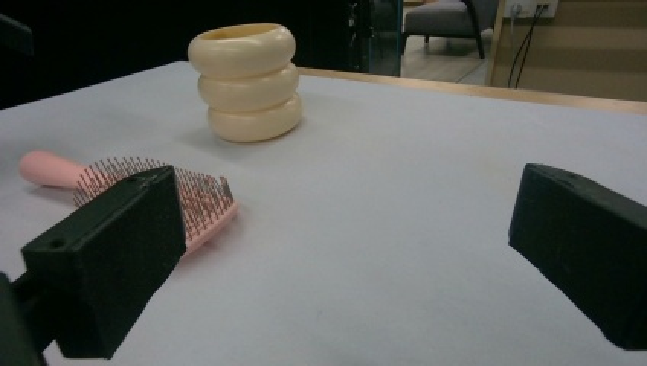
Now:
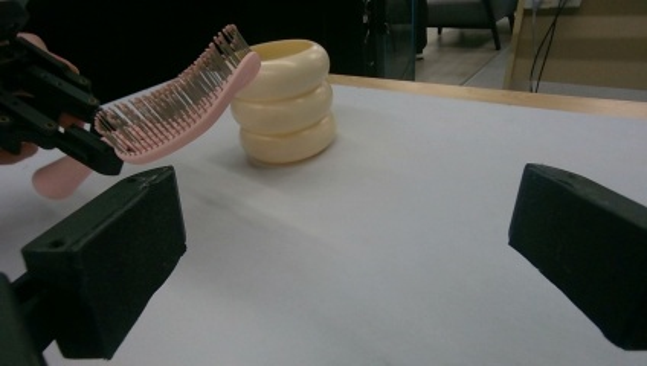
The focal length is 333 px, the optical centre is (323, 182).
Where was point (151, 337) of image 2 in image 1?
hidden
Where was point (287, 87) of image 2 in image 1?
[252, 65]
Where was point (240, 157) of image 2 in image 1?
[206, 136]
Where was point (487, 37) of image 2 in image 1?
[472, 46]
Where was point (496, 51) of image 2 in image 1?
[480, 60]
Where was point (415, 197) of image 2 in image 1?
[372, 172]
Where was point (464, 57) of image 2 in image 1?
[449, 64]
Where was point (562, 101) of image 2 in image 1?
[524, 95]
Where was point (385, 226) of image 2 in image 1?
[339, 197]
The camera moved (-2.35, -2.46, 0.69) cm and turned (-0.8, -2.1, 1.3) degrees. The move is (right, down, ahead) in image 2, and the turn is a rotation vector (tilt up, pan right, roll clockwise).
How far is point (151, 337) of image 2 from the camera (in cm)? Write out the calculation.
In image 1: hidden, so can't triangulate
Depth by eye ≈ 18.9 cm
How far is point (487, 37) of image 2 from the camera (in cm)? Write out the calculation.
In image 1: (472, 46)
Lens distortion: small
Without the rotation = (472, 46) rotated by (0.8, 2.1, -1.3) degrees = (485, 35)
Shift in x = 485 - 487 = -2 px, too small to triangulate
Depth by eye ≈ 335.3 cm
